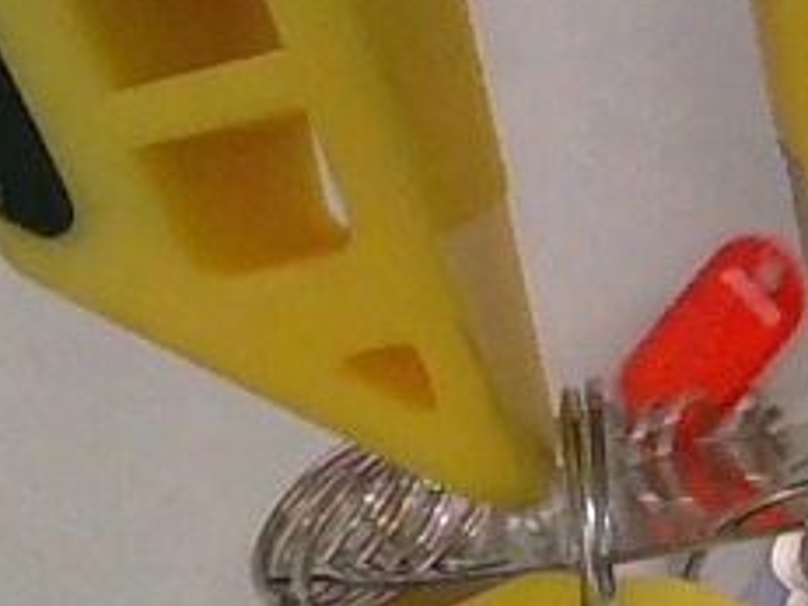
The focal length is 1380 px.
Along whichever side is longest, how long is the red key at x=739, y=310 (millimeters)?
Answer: around 38 mm
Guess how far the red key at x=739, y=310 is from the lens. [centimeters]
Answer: around 26 cm
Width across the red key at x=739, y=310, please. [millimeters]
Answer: around 21 mm
